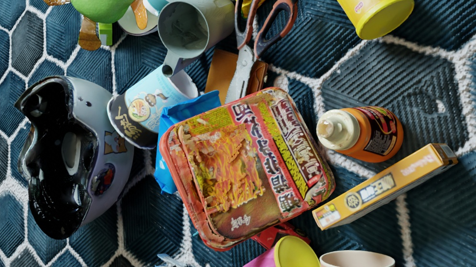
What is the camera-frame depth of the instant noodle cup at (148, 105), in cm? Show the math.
Opposite edges: (183, 70), (125, 139)
Physical size across the view ~ 14.8 cm
Size in pixels = sqrt((183 - 125)**2 + (139 - 70)**2) = 90 px
Focal length ~ 440 px
Depth = focal length * physical size / size in pixels = 440 * 14.8 / 90 = 72.4 cm
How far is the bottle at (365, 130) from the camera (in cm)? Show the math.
Opposite edges: (316, 134), (403, 134)
Physical size across the view ~ 9.4 cm
Size in pixels = 403 - 316 = 87 px
Depth = focal length * physical size / size in pixels = 440 * 9.4 / 87 = 47.5 cm
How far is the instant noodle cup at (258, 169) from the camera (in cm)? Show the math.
Opposite edges: (181, 197), (310, 133)
Physical size across the view ~ 18.5 cm
Size in pixels = sqrt((310 - 181)**2 + (197 - 133)**2) = 144 px
Depth = focal length * physical size / size in pixels = 440 * 18.5 / 144 = 56.5 cm
